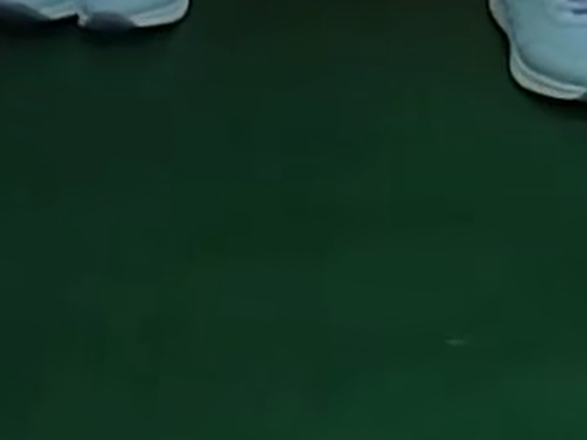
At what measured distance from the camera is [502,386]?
56.8cm

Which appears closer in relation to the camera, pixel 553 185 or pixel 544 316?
pixel 544 316

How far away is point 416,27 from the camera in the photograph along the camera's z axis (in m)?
0.884

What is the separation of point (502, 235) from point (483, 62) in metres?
0.206

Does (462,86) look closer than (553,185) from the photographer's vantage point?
No

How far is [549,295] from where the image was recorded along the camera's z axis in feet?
2.006

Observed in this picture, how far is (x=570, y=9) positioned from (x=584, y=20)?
0.043ft

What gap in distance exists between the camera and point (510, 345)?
589 mm

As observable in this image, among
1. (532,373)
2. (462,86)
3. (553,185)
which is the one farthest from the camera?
(462,86)

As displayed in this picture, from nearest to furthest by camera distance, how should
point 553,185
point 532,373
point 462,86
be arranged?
1. point 532,373
2. point 553,185
3. point 462,86

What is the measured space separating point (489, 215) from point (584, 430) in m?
0.163

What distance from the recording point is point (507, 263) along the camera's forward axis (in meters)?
0.633

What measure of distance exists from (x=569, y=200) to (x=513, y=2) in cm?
20.9

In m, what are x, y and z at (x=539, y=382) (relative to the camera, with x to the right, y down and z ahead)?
(0.123, 0.081, 0.565)

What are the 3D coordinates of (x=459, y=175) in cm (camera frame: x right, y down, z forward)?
(10.0, -2.7, 68.2)

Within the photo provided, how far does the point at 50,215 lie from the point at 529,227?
31.8 centimetres

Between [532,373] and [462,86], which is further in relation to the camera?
[462,86]

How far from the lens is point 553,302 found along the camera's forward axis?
1.989 feet

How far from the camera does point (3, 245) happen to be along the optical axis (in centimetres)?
72.6

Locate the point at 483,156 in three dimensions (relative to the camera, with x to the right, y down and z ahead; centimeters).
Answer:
(11.6, -3.9, 69.1)

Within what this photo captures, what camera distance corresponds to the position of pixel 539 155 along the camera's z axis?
2.253ft

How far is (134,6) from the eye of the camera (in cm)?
87.1

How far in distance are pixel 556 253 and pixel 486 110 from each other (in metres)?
0.135
